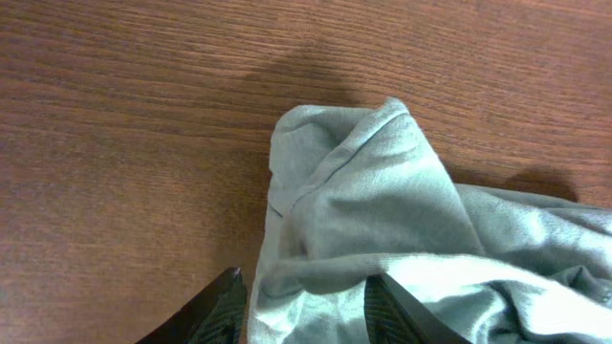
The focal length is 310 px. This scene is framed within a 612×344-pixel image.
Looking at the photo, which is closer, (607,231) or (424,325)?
(424,325)

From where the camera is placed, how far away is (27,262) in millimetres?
144

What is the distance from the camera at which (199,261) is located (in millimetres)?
155

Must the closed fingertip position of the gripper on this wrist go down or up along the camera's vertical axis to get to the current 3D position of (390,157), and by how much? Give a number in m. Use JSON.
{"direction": "up", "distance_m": 0.040}

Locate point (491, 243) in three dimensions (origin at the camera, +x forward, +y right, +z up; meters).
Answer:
(0.148, 0.090, -0.035)

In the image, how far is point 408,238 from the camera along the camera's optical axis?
0.371 feet

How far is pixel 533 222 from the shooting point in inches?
5.81

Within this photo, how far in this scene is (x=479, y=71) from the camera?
178 mm

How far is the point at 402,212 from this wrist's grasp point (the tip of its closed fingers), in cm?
4.6

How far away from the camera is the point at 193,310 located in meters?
0.066

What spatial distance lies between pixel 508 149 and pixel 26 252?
0.257 m

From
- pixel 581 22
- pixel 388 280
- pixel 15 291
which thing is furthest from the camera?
pixel 581 22

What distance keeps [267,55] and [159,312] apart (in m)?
0.140

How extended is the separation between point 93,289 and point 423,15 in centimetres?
22.3

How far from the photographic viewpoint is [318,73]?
0.538ft

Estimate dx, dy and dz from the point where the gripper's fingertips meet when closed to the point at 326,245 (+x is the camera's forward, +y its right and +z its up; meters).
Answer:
(0.009, 0.008, 0.010)

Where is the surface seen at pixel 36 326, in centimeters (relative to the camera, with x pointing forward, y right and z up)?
(14.5, -12.5, -7.3)

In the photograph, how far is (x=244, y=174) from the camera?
15.8 cm

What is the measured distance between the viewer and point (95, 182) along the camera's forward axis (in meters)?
0.148

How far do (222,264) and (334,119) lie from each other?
91mm

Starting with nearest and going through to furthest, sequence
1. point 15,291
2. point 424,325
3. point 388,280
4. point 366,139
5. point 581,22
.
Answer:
point 424,325 → point 388,280 → point 366,139 → point 15,291 → point 581,22

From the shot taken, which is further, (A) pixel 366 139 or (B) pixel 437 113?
(B) pixel 437 113

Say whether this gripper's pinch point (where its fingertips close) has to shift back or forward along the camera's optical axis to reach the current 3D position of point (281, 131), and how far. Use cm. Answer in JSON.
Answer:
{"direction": "forward", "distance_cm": 3.8}

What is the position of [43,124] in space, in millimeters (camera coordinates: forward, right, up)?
(145, -123, 22)

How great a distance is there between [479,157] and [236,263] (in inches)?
5.78

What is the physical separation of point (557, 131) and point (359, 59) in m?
0.129

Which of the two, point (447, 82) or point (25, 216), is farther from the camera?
point (447, 82)
